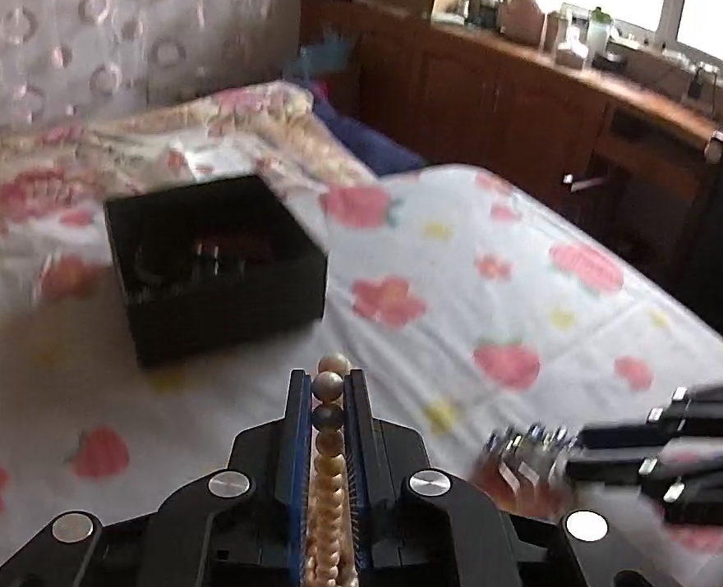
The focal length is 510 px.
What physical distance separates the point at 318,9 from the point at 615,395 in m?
2.159

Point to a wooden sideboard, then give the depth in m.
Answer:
(575, 112), 1.310 m

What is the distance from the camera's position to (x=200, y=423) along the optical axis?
270 mm

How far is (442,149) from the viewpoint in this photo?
1.771 meters

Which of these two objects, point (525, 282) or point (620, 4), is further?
point (620, 4)

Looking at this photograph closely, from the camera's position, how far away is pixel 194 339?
29.5cm

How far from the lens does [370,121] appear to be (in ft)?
6.561

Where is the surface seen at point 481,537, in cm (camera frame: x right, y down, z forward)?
(1.8, 3.6, 6.7)

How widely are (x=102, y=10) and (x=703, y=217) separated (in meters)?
2.042

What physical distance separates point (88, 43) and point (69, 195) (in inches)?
43.91

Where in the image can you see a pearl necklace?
[324, 490]

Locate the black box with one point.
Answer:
(214, 268)

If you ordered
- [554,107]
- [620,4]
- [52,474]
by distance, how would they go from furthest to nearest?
[620,4] > [554,107] > [52,474]

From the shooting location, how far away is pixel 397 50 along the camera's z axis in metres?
1.751

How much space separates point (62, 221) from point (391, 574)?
0.975 metres

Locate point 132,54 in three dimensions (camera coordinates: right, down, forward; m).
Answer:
(-0.926, -0.968, 1.740)

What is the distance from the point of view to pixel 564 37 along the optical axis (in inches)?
56.27

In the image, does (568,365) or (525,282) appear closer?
(568,365)

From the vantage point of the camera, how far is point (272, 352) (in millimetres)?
320

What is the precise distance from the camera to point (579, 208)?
1118 millimetres
